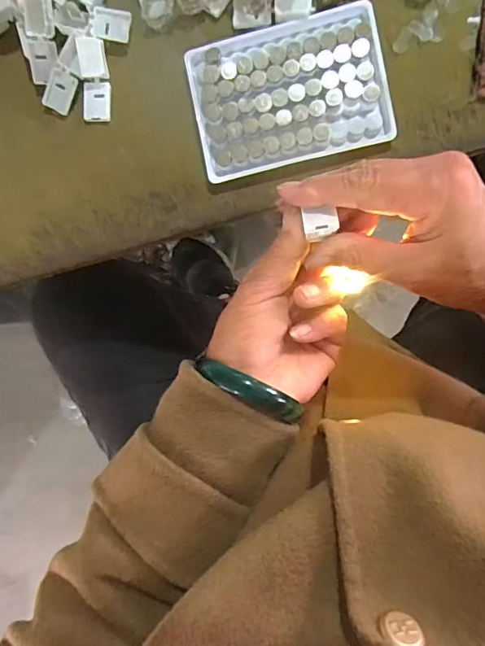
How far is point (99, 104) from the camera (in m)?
0.330
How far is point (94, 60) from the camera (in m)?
0.317
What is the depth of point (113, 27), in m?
0.321
